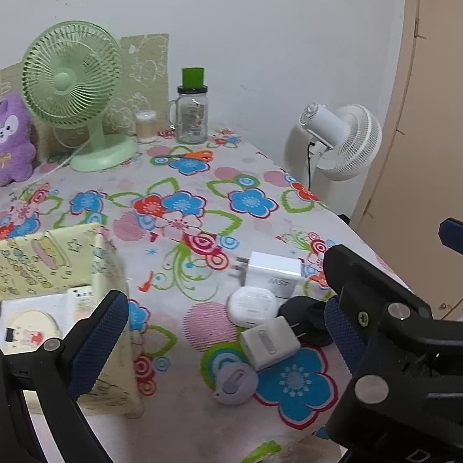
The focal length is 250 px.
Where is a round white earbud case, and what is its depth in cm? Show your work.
Position in the image: (252, 304)
Edge pixels: (227, 316), (274, 294)
Size in pixels = sqrt((274 - 227)**2 + (316 - 294)**2) = 52 px
Real size ~ 5.4 cm
Depth = focal length * real size / size in pixels = 250 * 5.4 / 52 = 26.0 cm
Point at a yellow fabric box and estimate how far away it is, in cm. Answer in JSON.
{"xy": [31, 260], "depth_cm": 19.8}
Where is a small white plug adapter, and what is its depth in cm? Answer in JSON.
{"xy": [268, 342], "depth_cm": 20.7}
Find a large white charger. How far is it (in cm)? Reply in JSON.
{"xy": [272, 270], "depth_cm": 25.0}
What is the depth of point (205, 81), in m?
0.625
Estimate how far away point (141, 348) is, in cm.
21.7
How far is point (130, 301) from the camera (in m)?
0.258
